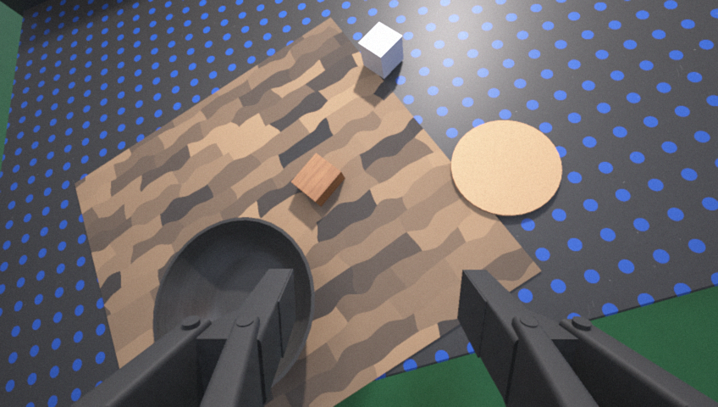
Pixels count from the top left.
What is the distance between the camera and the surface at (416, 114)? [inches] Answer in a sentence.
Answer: Relative to the camera, the surface at (416, 114) sits at a depth of 13.0 in.
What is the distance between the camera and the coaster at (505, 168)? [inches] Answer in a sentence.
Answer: Relative to the camera, the coaster at (505, 168) sits at a depth of 11.4 in.
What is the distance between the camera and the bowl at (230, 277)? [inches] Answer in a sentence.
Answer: Relative to the camera, the bowl at (230, 277) sits at a depth of 12.2 in.
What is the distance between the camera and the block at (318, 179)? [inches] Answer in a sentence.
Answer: Relative to the camera, the block at (318, 179) sits at a depth of 12.1 in.
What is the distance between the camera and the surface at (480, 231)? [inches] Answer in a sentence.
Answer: Relative to the camera, the surface at (480, 231) sits at a depth of 11.1 in.
